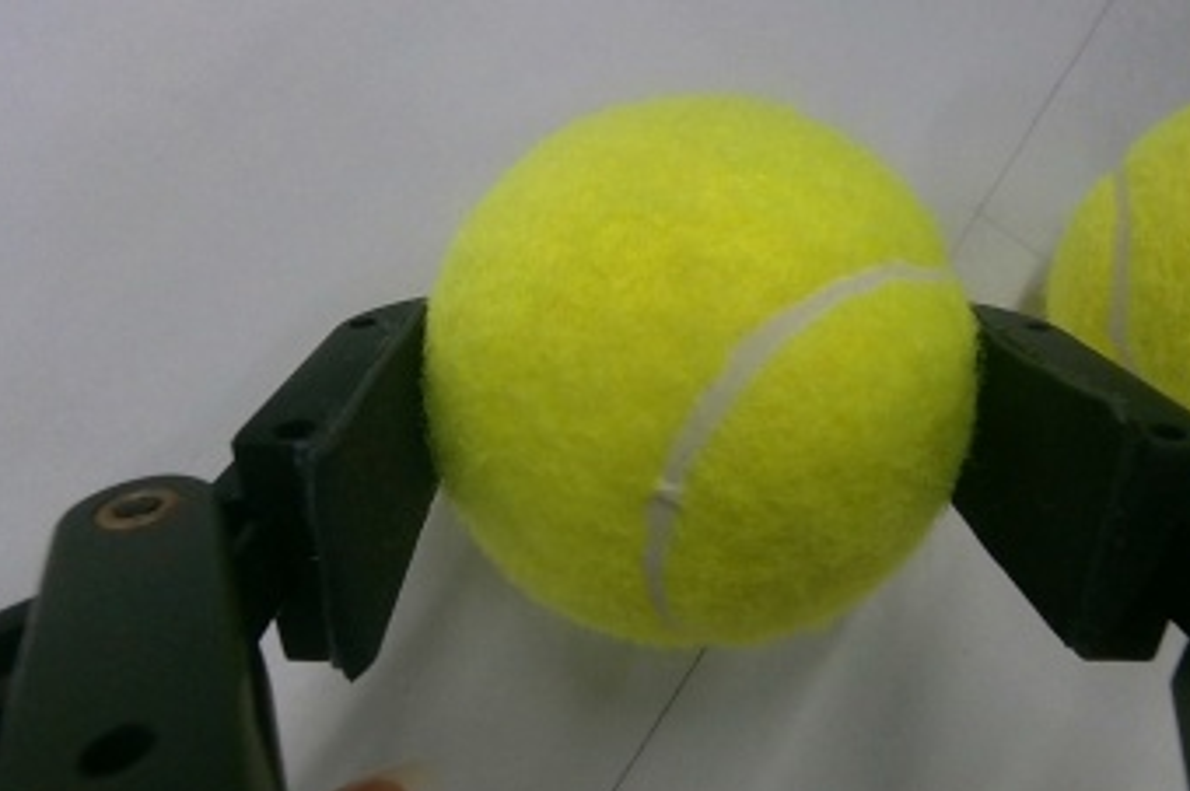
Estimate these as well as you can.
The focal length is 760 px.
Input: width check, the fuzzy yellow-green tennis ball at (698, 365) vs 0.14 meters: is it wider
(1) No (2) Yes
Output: (1) No
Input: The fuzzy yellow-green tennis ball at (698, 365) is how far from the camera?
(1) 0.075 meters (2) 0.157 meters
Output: (1) 0.075 meters
